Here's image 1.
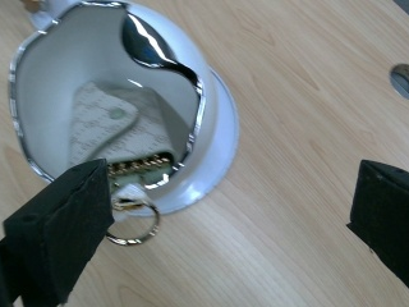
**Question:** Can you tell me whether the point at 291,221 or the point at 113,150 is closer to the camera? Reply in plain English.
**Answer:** The point at 113,150, by the look of it.

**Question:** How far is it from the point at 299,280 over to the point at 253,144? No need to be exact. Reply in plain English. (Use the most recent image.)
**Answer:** Close to 132 mm.

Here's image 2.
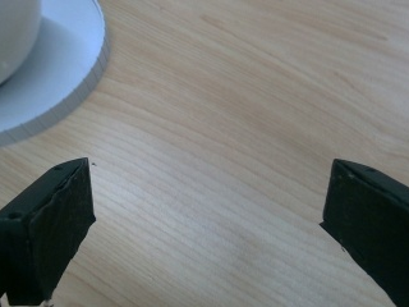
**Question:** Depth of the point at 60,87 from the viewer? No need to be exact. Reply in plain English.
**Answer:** The point at 60,87 sits about 181 mm away.

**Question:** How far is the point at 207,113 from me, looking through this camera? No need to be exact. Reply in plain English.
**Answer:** Close to 197 mm.

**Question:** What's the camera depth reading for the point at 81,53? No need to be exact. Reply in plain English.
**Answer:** It's about 195 mm away.

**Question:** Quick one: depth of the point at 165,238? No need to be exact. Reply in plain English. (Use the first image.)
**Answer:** About 240 mm.

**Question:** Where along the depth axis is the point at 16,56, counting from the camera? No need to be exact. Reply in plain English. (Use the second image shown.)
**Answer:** It's roughly 157 mm from the lens.

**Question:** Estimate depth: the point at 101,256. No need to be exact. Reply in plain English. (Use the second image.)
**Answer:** Roughly 152 mm.

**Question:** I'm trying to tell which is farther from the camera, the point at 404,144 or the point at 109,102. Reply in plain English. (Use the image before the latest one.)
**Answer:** That would be the point at 404,144.

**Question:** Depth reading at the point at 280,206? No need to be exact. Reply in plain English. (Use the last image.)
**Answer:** Looks like 173 mm.

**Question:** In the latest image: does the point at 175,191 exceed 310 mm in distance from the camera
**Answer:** no

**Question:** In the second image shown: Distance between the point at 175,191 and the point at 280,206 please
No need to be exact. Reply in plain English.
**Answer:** Around 65 mm.

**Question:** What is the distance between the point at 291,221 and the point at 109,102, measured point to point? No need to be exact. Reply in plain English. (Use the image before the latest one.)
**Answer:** My estimate is 191 mm.

